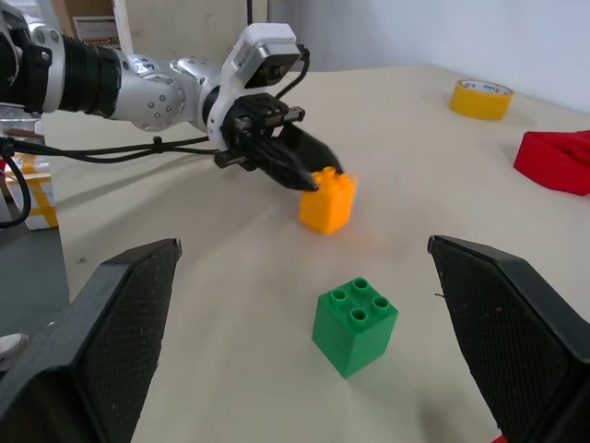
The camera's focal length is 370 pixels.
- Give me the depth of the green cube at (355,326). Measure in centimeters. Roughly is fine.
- ~19cm.
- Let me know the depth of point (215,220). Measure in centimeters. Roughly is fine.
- ~31cm.
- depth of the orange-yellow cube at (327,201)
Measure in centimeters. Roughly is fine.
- ~29cm.
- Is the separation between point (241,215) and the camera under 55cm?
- Yes.
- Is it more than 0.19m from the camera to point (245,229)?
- Yes.
